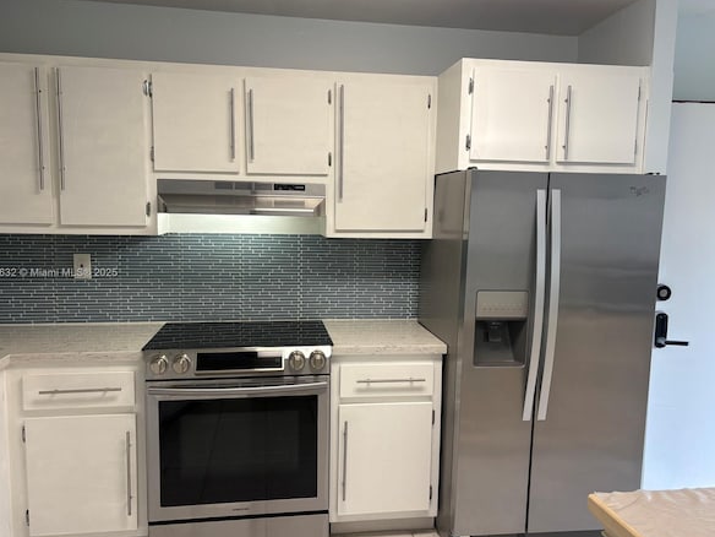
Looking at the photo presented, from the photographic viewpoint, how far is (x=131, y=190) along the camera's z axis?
2434mm

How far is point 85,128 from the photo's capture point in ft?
7.81

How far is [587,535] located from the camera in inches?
97.1

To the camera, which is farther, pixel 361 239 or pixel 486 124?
pixel 361 239

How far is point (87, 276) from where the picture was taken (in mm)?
2736

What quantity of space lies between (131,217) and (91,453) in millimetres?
1014

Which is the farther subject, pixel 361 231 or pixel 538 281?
pixel 361 231

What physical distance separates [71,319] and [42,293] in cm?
19

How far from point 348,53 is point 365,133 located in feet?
1.82

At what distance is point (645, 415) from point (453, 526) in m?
0.97

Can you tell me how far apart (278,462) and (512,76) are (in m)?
1.94

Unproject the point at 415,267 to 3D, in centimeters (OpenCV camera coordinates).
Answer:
(32, 0, 299)

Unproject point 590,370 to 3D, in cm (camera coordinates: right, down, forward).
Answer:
(99, 44, 234)

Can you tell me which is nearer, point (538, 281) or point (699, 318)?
point (538, 281)

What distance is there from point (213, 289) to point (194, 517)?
3.56 ft

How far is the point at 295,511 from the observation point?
2388 millimetres

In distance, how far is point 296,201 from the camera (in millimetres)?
2528

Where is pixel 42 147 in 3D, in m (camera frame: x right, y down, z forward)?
(-1.37, -0.52, 2.36)

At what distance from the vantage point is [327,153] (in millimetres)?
2555

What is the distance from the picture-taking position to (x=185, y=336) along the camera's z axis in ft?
8.04

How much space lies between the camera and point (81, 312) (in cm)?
275
